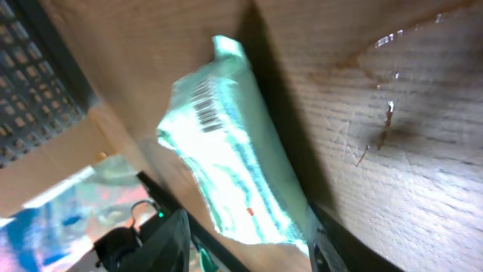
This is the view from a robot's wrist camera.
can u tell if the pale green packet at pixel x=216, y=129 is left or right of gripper Left
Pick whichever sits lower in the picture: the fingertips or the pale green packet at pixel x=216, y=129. The fingertips
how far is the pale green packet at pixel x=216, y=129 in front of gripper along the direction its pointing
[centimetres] Roughly 2.9 cm
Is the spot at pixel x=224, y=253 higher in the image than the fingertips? No
